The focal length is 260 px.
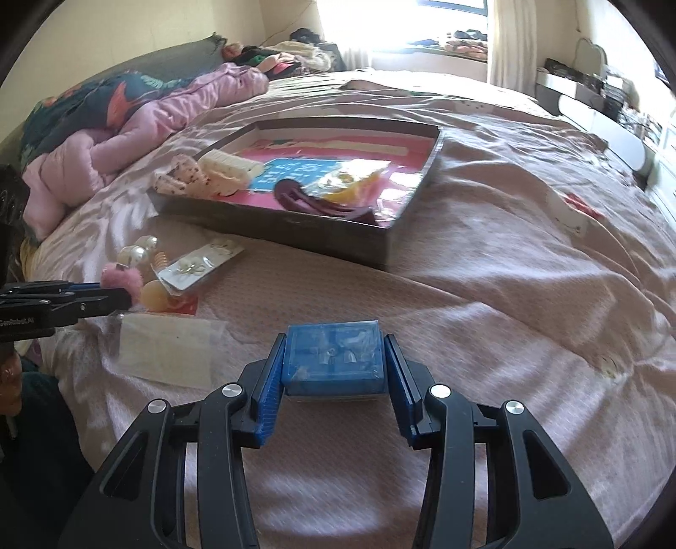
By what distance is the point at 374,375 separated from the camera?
0.305ft

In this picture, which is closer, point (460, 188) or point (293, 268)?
point (293, 268)

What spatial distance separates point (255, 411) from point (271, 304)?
0.09m

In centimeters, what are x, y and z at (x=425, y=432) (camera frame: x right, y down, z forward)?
(2.6, 4.4, 6.2)

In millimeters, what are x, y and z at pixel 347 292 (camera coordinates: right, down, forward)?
(7, 9, 153)

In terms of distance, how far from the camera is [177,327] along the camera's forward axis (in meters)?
0.13

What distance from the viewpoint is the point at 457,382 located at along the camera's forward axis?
108 mm

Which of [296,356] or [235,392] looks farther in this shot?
[296,356]

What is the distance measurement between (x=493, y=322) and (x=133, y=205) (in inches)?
18.22

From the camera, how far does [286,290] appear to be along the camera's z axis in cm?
16.1

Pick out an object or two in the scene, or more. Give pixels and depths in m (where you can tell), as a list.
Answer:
- clear bag [165, 351]
- pink patterned bedspread [507, 275]: 0.135 m
- maroon clip [304, 199]: 0.214 m
- small blue plastic box [334, 368]: 0.097 m

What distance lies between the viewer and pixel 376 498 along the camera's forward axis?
7.7 cm

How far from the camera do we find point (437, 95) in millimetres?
508

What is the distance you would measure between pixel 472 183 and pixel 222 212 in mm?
224

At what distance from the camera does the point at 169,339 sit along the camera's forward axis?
0.12 m

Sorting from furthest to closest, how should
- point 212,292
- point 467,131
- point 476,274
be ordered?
point 467,131 → point 212,292 → point 476,274

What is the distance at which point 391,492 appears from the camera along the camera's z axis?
7.8 cm

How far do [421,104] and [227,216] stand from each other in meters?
0.49
